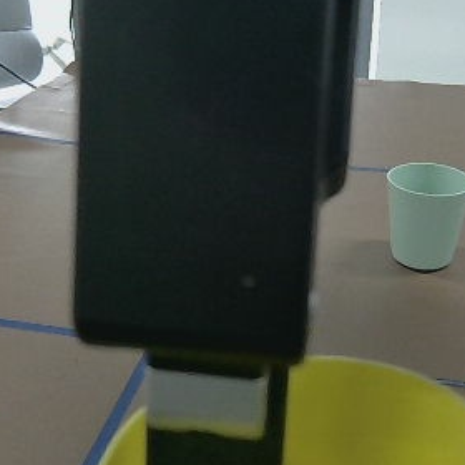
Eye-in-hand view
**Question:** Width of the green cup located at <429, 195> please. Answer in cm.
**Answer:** 6.8 cm.

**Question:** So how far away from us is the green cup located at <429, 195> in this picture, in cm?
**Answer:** 69.0 cm.

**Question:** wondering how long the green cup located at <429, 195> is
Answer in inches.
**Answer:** 4.1 in.

